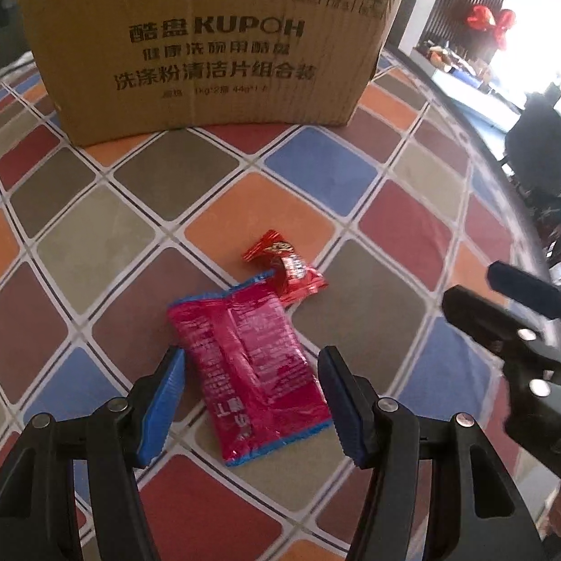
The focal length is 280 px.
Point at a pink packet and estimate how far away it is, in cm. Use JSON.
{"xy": [251, 367], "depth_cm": 11.4}
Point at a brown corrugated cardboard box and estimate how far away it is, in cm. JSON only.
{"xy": [206, 54], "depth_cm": 12.7}
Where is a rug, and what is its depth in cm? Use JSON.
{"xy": [148, 190], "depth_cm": 16.3}
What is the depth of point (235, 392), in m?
0.110
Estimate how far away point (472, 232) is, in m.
0.177
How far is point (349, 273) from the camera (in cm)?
15.2
